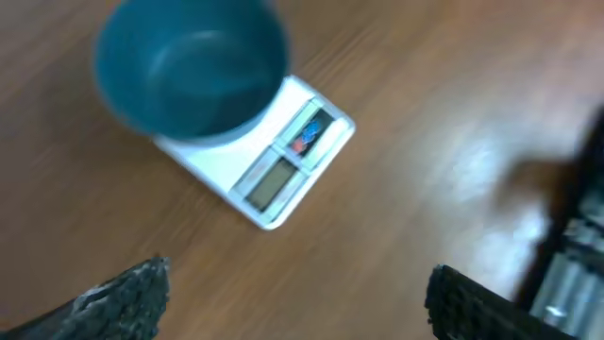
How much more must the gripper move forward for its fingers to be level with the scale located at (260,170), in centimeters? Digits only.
22.2
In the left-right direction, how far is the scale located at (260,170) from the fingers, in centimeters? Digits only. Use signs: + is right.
-4.4
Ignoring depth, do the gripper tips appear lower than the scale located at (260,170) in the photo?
yes
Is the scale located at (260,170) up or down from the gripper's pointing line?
down
